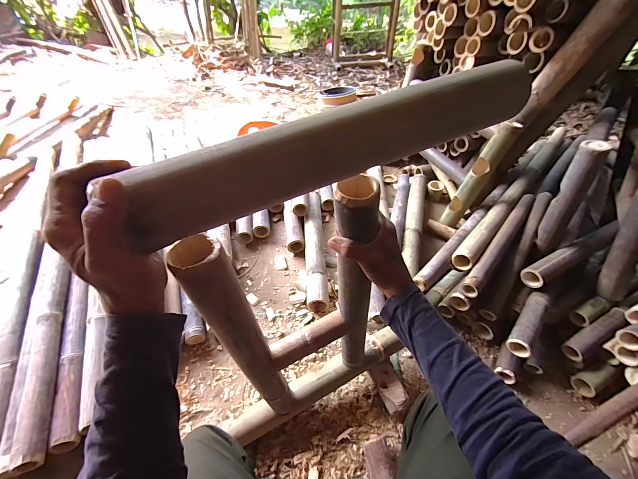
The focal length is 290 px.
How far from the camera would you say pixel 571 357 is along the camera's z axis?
86.2 cm

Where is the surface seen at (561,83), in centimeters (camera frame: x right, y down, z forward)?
(84.4, -54.4, 100.2)

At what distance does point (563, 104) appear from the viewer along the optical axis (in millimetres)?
1097

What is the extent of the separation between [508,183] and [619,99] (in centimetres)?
47.1

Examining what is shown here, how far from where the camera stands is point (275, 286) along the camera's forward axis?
1.105m

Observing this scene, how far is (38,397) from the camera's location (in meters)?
0.735

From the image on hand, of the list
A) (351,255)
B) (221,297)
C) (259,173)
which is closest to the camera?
(259,173)

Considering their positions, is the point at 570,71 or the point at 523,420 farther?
the point at 570,71

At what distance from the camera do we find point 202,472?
0.504 metres

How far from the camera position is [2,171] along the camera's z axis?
1.409m

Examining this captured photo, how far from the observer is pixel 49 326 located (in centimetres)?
83.8

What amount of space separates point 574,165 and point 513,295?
0.450 meters

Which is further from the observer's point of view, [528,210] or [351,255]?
[528,210]

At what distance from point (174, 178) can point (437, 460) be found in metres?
0.602

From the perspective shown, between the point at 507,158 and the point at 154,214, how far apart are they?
5.373 feet

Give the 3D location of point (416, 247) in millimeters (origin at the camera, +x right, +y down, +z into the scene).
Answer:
(367, 31, 1082)

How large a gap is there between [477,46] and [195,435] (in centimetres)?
152.0

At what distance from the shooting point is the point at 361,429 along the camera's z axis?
0.788 m

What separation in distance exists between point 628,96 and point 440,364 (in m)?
1.498

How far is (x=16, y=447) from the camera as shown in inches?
25.56

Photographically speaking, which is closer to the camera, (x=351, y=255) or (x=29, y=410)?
(x=351, y=255)

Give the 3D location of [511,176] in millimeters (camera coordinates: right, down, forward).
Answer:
(945, -308, 1412)

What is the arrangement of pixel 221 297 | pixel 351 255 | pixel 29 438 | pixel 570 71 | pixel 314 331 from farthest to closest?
pixel 570 71
pixel 29 438
pixel 314 331
pixel 351 255
pixel 221 297
